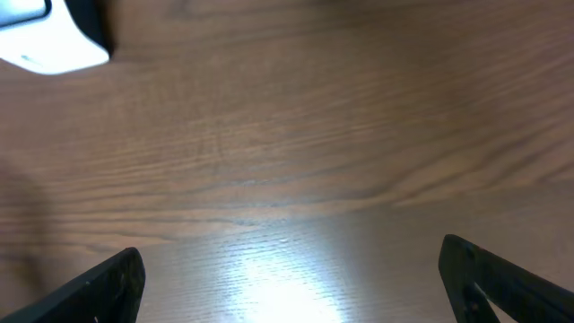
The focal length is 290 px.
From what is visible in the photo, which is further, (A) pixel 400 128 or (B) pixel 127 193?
(B) pixel 127 193

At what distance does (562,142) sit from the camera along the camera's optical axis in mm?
287

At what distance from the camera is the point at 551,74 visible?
28.3 cm

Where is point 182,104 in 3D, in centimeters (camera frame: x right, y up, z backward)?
(-11.0, 6.0, -31.5)

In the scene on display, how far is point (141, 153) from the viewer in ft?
1.061

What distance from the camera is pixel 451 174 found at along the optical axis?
299 mm

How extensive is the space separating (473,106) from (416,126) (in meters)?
0.059

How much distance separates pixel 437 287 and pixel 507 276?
0.947ft

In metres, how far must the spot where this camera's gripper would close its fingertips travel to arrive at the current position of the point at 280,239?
0.230

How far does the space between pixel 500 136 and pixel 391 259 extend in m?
0.167

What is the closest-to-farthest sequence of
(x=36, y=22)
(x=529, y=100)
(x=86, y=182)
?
(x=36, y=22)
(x=529, y=100)
(x=86, y=182)

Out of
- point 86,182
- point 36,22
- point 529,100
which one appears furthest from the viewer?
point 86,182

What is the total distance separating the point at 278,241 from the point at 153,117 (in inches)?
7.63

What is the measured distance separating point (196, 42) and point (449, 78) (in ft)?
0.866

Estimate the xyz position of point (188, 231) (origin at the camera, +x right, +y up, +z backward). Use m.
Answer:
(-0.108, -0.081, -0.327)

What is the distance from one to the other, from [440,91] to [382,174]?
10.2 cm

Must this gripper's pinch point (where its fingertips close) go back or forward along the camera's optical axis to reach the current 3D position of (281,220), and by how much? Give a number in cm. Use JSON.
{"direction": "forward", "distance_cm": 22.3}

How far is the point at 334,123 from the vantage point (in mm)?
304

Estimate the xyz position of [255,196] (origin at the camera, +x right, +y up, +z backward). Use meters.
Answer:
(-0.032, -0.040, -0.318)

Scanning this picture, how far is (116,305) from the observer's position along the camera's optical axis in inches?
3.26

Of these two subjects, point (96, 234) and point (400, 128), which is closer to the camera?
point (400, 128)

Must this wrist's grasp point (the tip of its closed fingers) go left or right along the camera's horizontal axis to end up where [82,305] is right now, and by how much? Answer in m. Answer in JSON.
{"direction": "left", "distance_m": 0.048}

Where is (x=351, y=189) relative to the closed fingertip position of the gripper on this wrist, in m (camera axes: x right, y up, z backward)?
(0.071, 0.004, -0.214)

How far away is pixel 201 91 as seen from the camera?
12.30 inches

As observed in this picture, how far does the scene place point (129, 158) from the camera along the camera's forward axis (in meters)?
0.325

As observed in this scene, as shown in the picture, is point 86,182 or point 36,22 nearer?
point 36,22

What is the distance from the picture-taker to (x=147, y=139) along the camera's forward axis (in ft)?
1.055
